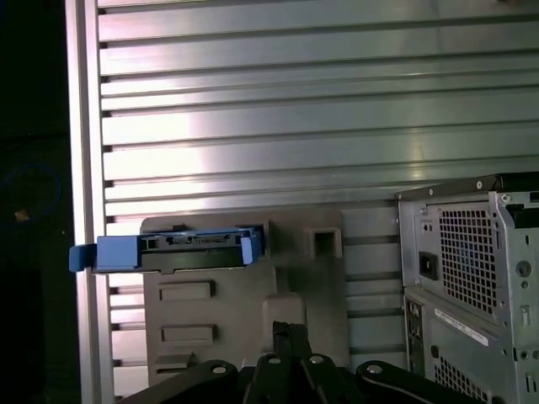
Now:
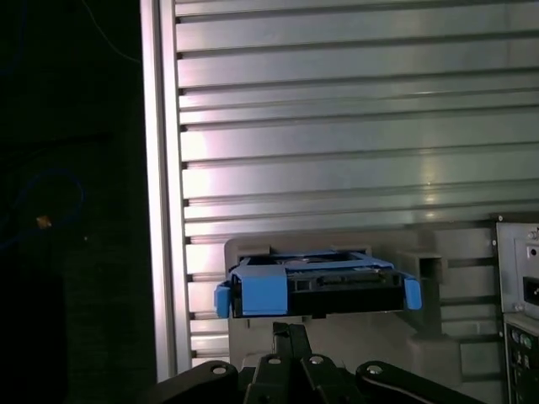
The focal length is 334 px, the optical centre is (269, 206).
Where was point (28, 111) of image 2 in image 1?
[6, 107]
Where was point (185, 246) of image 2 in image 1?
[106, 225]
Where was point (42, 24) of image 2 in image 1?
[19, 22]
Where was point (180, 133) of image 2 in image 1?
[102, 118]
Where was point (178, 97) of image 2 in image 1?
[101, 84]
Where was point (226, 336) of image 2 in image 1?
[143, 309]
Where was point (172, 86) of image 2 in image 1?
[94, 74]
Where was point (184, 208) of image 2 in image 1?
[105, 189]
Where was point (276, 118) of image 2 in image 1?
[192, 103]
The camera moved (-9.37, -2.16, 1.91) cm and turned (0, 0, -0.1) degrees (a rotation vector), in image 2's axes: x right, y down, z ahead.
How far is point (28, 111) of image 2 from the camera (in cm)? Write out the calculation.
Match in image 1: (6, 107)
Lens distortion: small
Without the rotation = (6, 107) rotated by (0, 0, 0.1) degrees = (6, 107)
Disparity in x = 6 - 28 = -22 px
Pixels from centre = 6 - 269 = -263 px
Depth = (focal length · move right - pixels from centre · move ahead) / disparity = (334 · (-9.37) - (-263) · 1.91) / (-22) = (-3129.58 - (-502.33)) / (-22) = -2627.25 / (-22) = 119.4 cm
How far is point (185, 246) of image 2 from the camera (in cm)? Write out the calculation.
Match in image 1: (106, 225)
Lens distortion: small
Without the rotation = (106, 225) rotated by (0, 0, 0.1) degrees = (106, 225)
Disparity in x = 106 - 185 = -79 px
Pixels from centre = 106 - 269 = -163 px
Depth = (focal length · move right - pixels from centre · move ahead) / disparity = (334 · (-9.37) - (-163) · 1.91) / (-79) = (-3129.58 - (-311.33)) / (-79) = -2818.25 / (-79) = 35.7 cm
